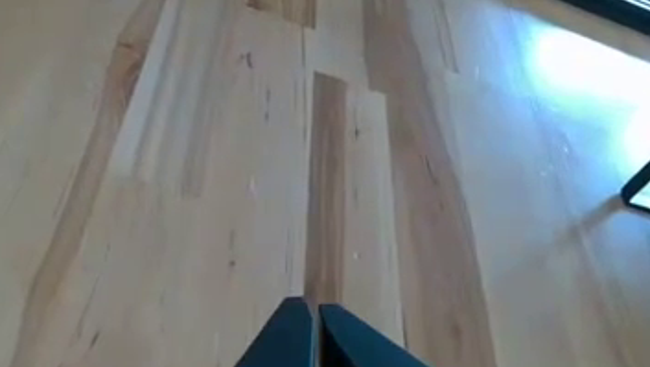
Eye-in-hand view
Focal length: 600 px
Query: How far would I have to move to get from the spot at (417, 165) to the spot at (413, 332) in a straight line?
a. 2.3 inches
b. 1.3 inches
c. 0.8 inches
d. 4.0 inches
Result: d.
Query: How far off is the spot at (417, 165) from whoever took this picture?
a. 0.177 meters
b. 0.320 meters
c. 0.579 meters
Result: b.
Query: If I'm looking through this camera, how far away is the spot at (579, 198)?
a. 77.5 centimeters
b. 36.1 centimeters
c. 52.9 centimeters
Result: b.
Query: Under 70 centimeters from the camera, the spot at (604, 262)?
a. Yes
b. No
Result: a.
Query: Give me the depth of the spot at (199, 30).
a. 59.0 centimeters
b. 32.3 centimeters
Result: b.
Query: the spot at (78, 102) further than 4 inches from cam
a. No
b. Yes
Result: b.
